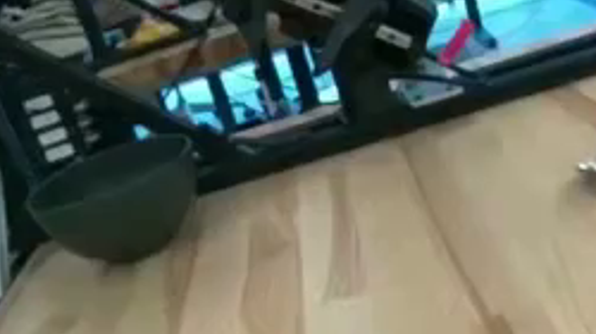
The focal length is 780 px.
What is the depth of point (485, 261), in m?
0.49
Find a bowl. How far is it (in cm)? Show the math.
Pixel: (113, 203)
Endpoints: (44, 230), (193, 180)
Size in the image = sqrt((193 - 44)^2 + (230 - 180)^2) = 157 px
Physical size: about 12.9 cm
Distance = focal length * physical size / size in the image = 780 * 12.9 / 157 = 64.1 cm
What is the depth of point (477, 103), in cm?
74.7
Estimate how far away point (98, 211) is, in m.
0.62
